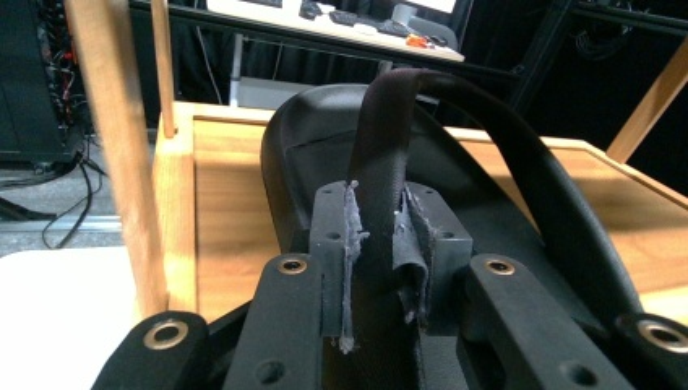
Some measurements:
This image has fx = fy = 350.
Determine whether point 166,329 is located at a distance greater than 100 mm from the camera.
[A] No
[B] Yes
[A] No
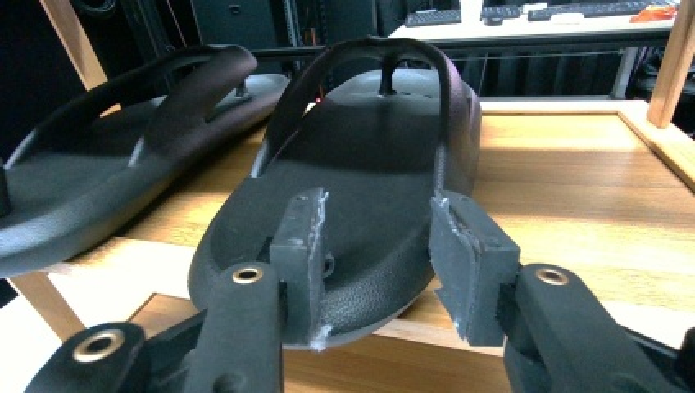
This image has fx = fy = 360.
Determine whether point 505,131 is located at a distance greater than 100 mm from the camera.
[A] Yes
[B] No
[A] Yes
